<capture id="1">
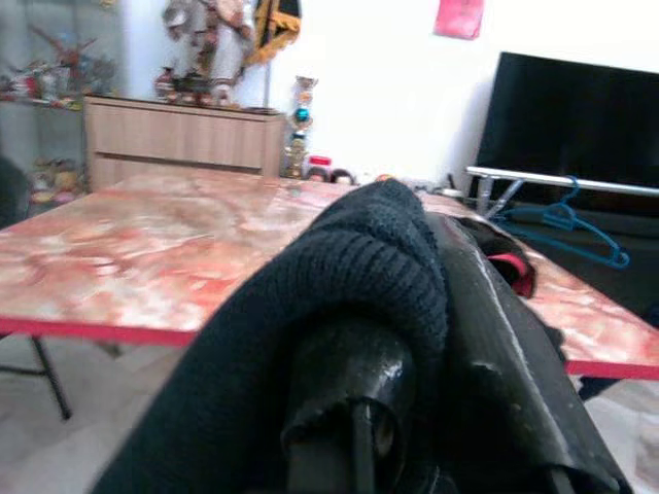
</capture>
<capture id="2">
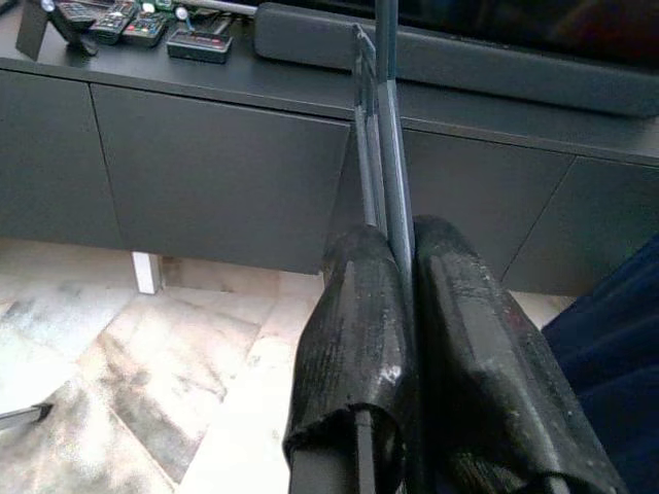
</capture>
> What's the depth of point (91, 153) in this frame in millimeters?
654 millimeters
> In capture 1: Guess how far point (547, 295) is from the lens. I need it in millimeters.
623 millimeters
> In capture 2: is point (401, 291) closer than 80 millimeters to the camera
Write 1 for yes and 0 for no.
1
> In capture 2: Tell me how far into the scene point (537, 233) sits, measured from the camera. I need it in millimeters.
799 millimeters
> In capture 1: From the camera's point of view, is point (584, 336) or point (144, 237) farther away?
Point (144, 237)
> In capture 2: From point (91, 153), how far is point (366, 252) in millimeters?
711 millimeters
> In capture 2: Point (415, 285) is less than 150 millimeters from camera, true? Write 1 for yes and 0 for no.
1
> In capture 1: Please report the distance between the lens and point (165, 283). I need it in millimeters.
503 millimeters
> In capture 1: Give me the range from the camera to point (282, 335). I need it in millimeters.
62 millimeters
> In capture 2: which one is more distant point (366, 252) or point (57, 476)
Point (57, 476)
